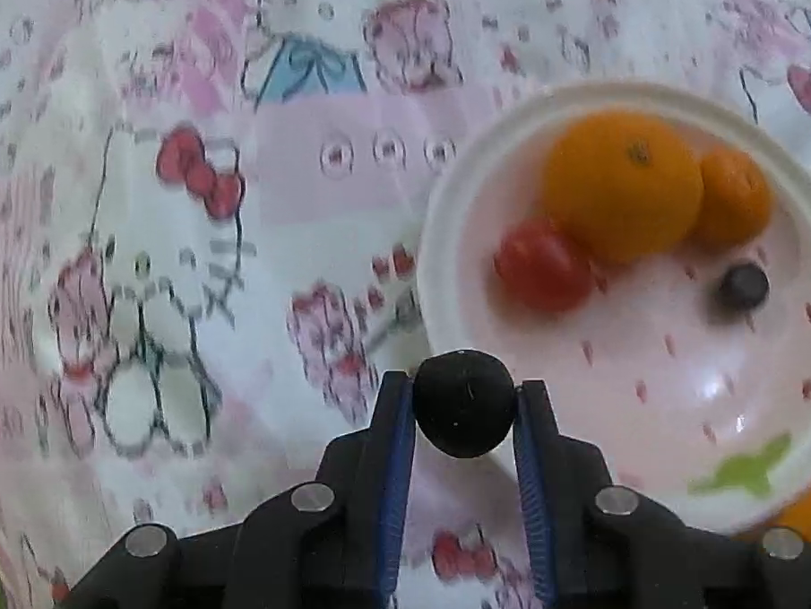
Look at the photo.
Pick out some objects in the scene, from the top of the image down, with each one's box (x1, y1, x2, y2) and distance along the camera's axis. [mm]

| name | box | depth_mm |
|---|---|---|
| orange fruit | [541, 110, 703, 265] | 190 |
| orange fruit | [694, 146, 773, 250] | 209 |

